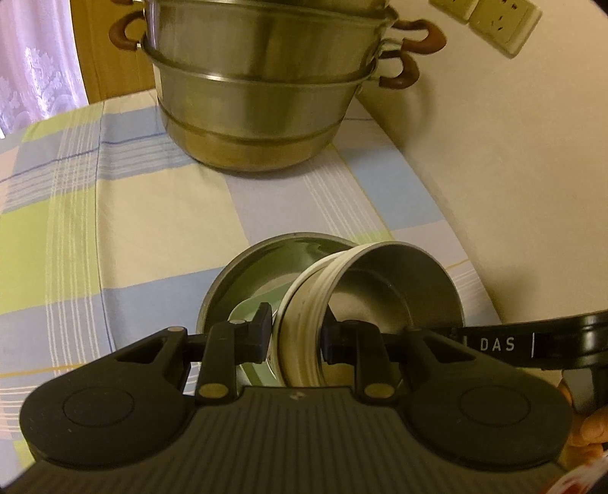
depth gap the point at (317, 160) vs the steamer seen at (262, 91):
15.7 centimeters.
viewer distance to the point at (284, 228):
32.4 centimeters.
larger camera distance the point at (145, 177) or the point at (78, 279):
The point at (145, 177).
camera distance difference the point at (457, 151) vs the point at (112, 38):
13.5 centimeters.
